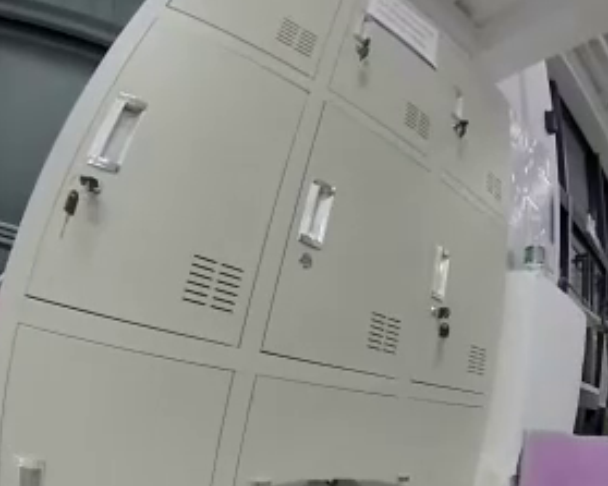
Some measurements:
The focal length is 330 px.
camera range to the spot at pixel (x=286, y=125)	51.5 cm
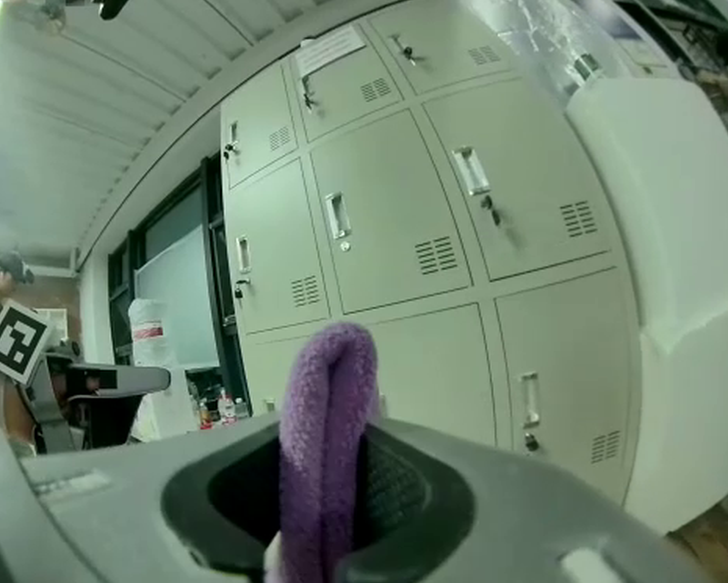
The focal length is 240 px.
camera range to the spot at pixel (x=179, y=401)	114.9 cm
